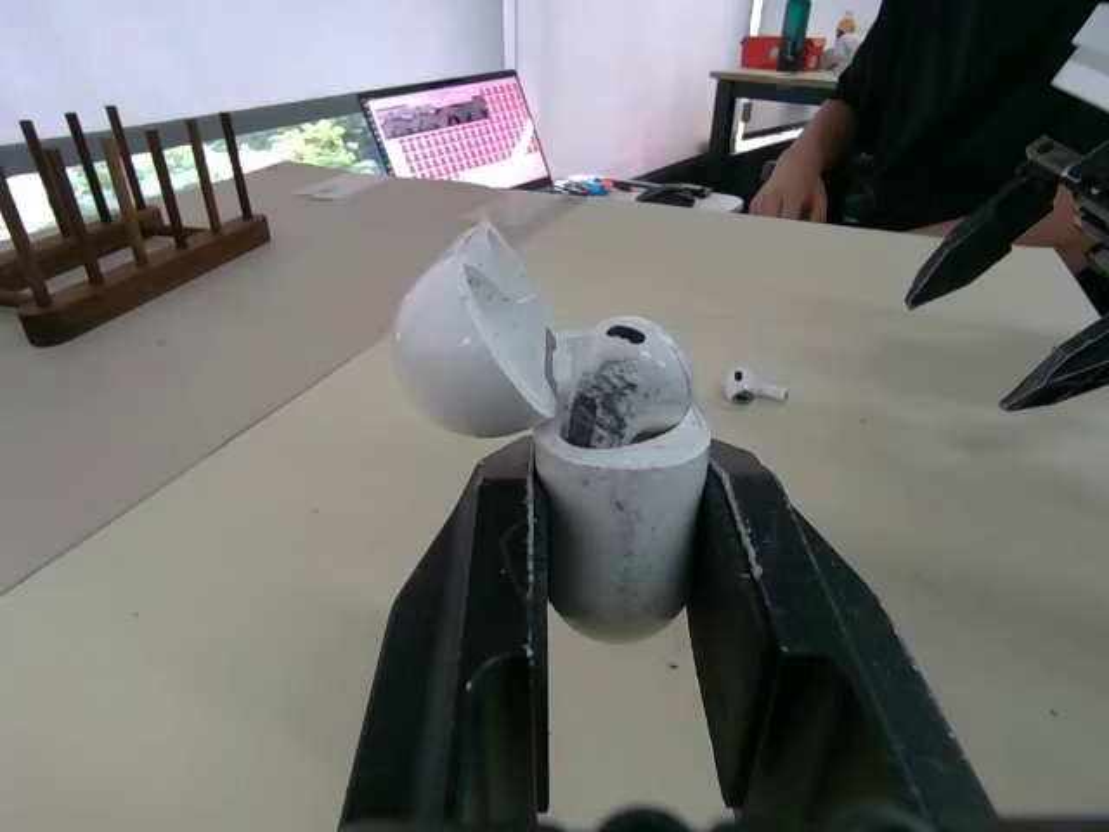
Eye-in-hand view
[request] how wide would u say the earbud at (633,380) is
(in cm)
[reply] 1.4 centimeters
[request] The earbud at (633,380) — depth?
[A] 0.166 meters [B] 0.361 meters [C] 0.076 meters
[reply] [C] 0.076 meters
